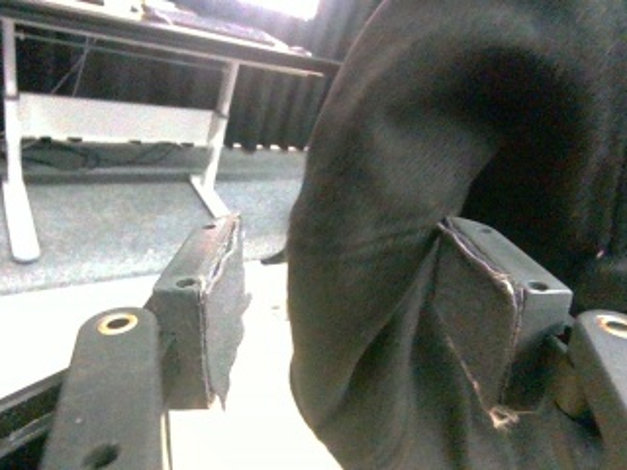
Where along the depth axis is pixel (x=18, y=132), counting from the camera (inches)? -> 52 in, roughly.
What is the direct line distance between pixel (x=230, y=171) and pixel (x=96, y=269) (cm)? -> Best guess: 100 cm.
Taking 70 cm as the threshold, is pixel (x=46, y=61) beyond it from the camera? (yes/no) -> Yes.
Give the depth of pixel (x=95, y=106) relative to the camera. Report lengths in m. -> Looks like 1.45 m.
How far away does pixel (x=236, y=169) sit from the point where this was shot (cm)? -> It's roughly 222 cm from the lens.
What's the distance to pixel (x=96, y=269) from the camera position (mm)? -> The camera is 1319 mm from pixel (x=96, y=269).
